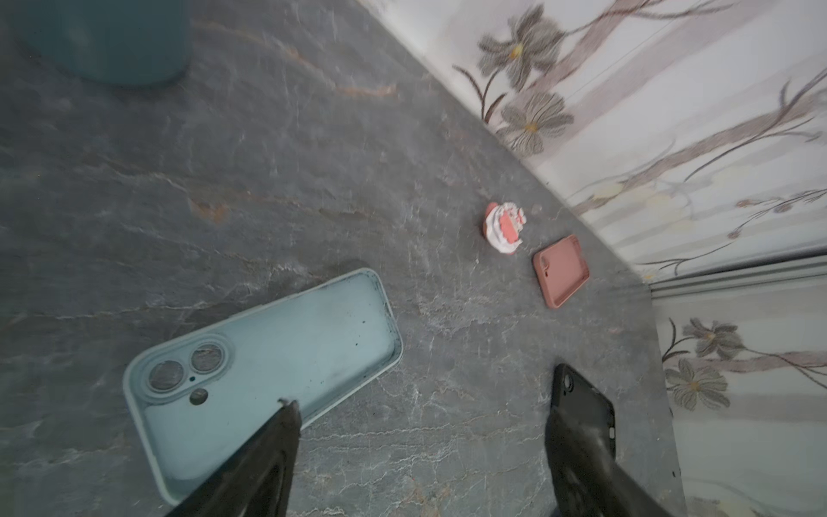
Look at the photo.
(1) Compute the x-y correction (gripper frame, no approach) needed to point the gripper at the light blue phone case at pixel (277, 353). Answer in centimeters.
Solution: left 9.2 cm and down 4.8 cm
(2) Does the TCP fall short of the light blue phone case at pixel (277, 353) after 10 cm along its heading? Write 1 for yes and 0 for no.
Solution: 0
